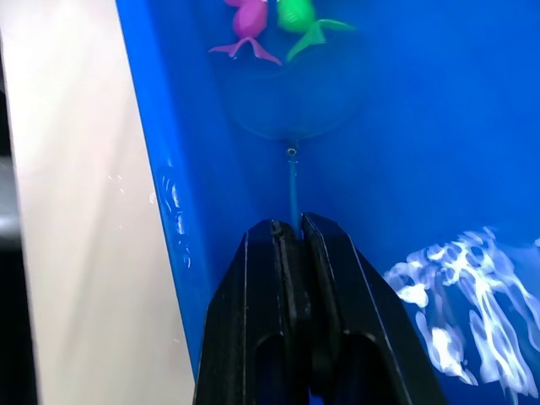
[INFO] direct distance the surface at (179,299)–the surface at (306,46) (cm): 12.7
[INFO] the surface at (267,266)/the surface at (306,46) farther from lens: surface at (306,46)
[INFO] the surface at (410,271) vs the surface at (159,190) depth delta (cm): 4.2
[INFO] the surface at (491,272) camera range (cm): 12.1
